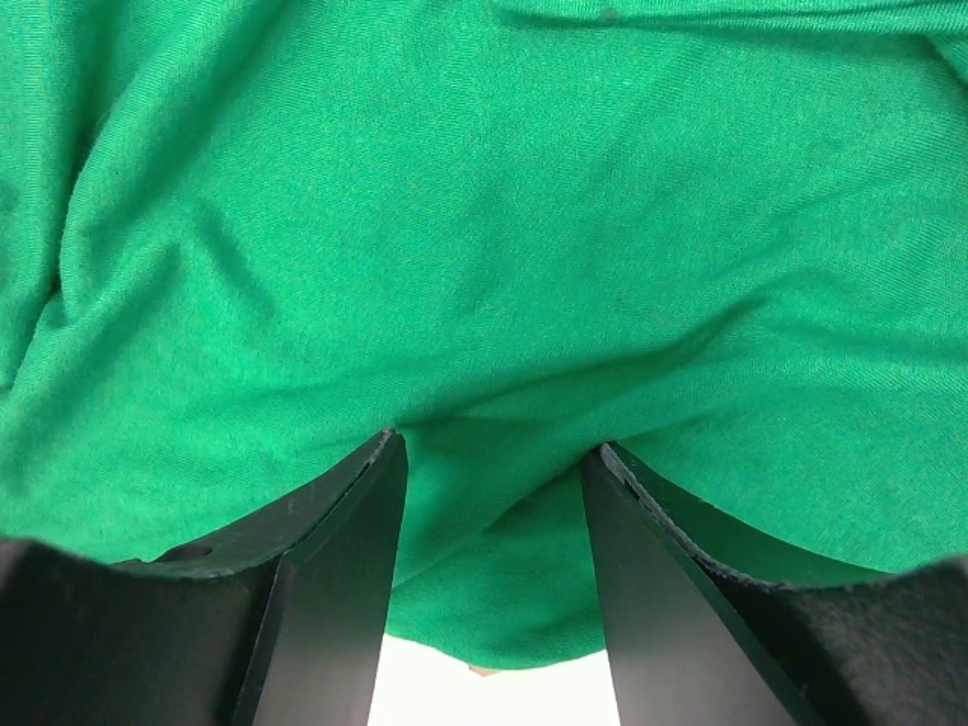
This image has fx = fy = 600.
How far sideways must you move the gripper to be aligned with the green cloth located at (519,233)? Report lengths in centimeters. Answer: Right by 0.7 cm.
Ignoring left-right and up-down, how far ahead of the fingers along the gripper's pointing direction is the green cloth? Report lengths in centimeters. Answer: Approx. 3.0 cm.
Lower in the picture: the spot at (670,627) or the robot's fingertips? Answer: The spot at (670,627).
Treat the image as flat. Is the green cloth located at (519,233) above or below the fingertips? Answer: Above.
